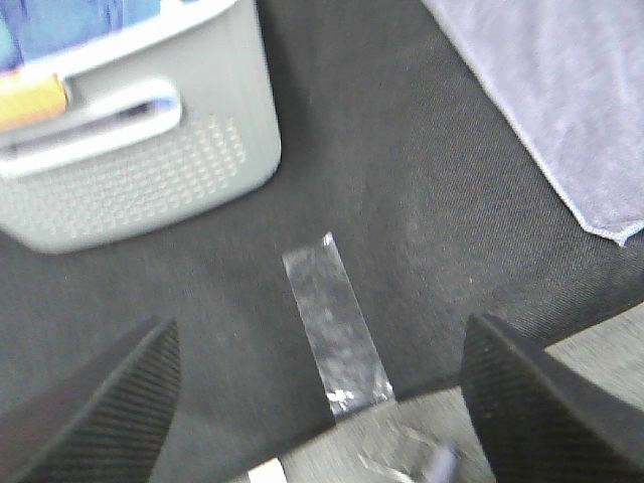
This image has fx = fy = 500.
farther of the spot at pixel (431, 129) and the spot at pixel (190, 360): The spot at pixel (431, 129).
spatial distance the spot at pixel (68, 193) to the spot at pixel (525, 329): 34 centimeters.
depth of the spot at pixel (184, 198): 39 centimeters.
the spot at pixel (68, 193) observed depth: 34 centimeters.
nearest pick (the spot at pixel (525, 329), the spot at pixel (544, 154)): The spot at pixel (525, 329).
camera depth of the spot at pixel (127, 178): 35 centimeters.
